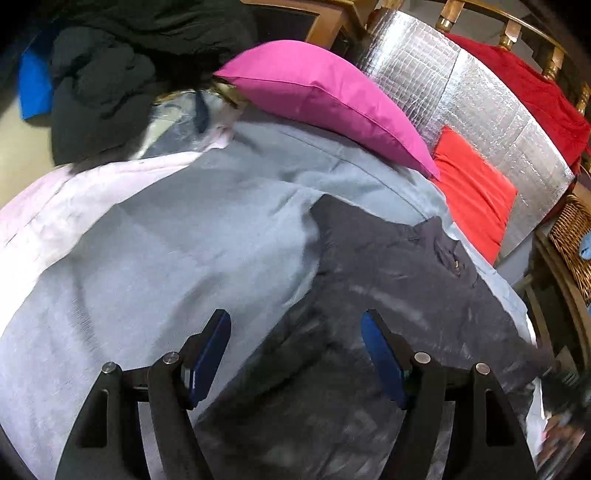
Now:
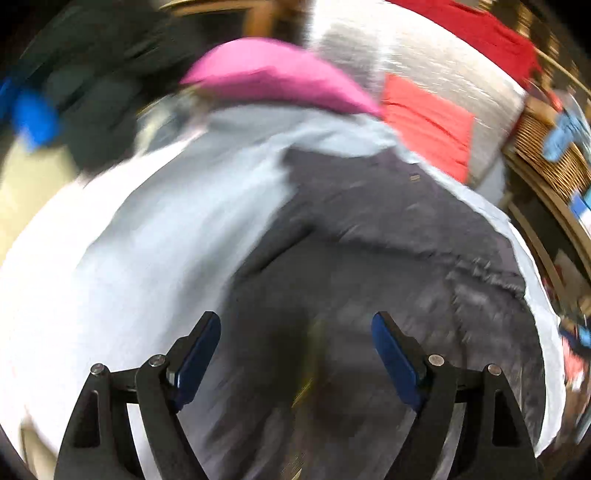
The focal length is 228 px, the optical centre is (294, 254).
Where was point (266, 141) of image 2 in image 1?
[298, 177]
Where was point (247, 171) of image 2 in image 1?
[262, 220]
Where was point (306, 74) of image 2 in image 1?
[366, 104]
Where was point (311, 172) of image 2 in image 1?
[349, 248]
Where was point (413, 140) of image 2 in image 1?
[455, 206]
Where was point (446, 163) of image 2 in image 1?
[482, 239]
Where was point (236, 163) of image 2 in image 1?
[250, 202]
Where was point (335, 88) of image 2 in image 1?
[396, 131]
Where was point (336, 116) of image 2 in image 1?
[386, 166]
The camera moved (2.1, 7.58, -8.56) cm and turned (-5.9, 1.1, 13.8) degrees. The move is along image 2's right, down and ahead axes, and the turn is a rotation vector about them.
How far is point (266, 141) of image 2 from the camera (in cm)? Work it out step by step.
Same point in image 1: (298, 177)
Lens distortion: too large to triangulate
Depth ≈ 41.8 cm
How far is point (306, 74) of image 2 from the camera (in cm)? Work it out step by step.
Same point in image 1: (366, 104)
Lens distortion: too large to triangulate
Depth ≈ 34.4 cm
